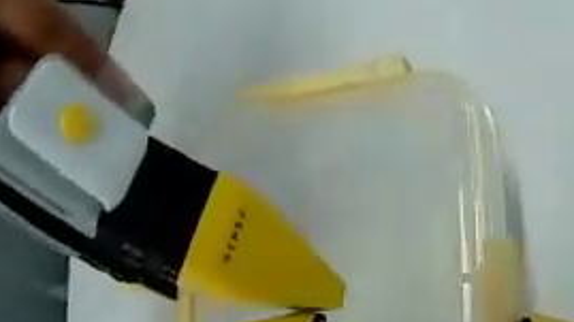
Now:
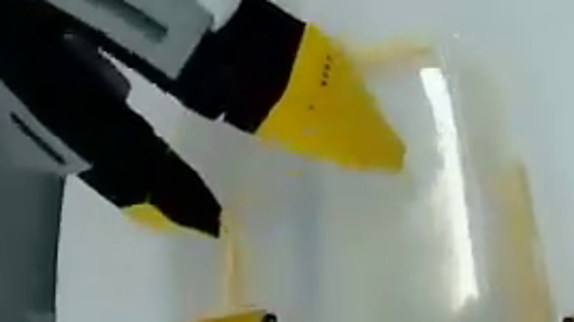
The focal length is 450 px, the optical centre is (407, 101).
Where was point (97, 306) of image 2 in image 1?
[107, 295]
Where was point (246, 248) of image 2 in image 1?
hidden
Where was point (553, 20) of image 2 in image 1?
out of view
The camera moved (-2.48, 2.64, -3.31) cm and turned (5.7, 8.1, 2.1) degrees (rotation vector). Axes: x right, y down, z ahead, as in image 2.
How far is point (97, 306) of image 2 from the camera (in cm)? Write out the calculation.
Match in image 1: (107, 295)
Lens distortion: too large to triangulate
Depth ≈ 22.7 cm
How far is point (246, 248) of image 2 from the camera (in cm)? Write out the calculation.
Match in image 1: hidden, so can't triangulate
Depth ≈ 23.3 cm
